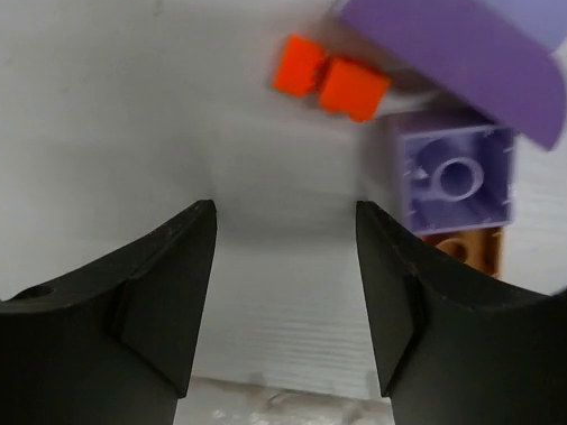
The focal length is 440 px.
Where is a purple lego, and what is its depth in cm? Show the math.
Pixel: (455, 156)
Edge pixels: (448, 111), (463, 229)
Span in pixels = sqrt((463 - 448)^2 + (229 - 111)^2) = 119 px
True span ≈ 3.4 cm
Distance = focal length * true span / span in pixels = 440 * 3.4 / 119 = 12.6 cm
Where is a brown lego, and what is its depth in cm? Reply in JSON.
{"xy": [477, 248], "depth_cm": 14.3}
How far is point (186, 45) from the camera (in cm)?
13.1
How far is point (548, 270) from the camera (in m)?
0.16
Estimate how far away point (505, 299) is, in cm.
6.7
